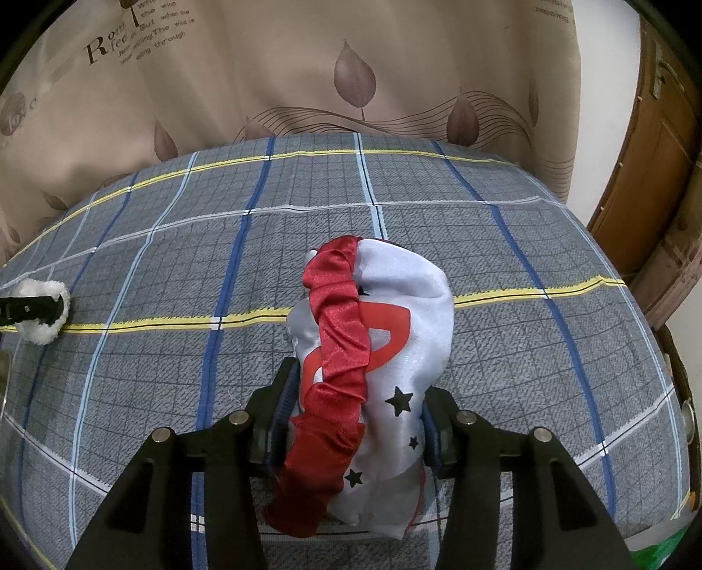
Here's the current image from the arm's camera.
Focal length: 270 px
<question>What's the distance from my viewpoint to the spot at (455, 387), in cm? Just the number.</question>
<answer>11.6</answer>
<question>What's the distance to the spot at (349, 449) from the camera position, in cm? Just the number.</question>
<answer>7.3</answer>
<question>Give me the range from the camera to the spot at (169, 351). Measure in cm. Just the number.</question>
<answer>12.8</answer>
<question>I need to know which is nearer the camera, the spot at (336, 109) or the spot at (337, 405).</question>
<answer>spot at (337, 405)</answer>
